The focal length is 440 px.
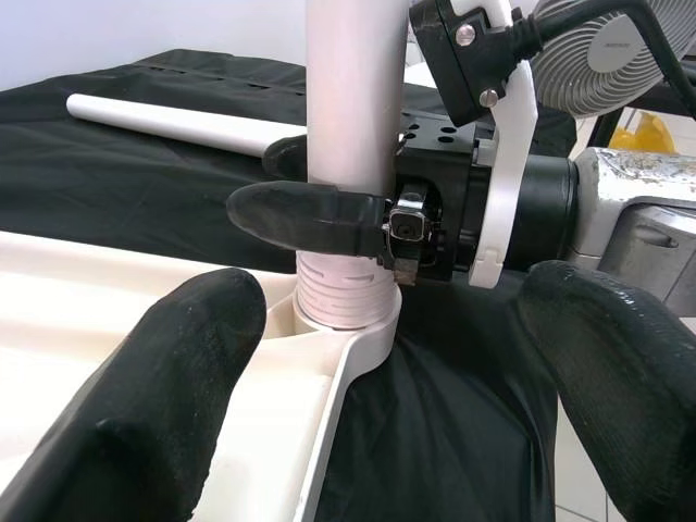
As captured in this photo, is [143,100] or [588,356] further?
[143,100]

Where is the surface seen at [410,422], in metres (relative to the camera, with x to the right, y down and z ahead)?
(0.026, 0.072, 0.195)

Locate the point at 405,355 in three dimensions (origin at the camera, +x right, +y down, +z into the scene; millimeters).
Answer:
(27, 48, 224)

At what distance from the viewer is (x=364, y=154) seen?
17.0 centimetres

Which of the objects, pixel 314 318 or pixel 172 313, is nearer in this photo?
pixel 172 313

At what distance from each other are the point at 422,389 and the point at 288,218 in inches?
4.07

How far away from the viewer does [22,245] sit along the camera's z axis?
23.9 cm

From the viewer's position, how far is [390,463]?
17.9 centimetres

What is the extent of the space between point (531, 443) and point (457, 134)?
13.4 centimetres

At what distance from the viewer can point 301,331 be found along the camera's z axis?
21.8cm

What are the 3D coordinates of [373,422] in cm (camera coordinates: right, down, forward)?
(1.0, 7.1, 19.2)

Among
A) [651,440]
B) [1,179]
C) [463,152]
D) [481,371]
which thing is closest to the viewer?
[651,440]

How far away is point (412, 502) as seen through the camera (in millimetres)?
167

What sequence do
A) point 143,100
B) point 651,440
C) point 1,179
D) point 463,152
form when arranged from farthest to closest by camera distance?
point 143,100 → point 1,179 → point 463,152 → point 651,440

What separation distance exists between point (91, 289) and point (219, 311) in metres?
0.191

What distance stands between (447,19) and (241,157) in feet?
0.926

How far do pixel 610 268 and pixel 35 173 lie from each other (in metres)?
0.381

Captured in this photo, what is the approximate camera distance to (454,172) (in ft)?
0.518

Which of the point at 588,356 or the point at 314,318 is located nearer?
the point at 588,356

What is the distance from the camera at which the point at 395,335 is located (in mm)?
234

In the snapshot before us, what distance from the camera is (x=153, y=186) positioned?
0.336m

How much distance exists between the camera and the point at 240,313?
0.087m

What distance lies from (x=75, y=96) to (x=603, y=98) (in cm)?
60.9
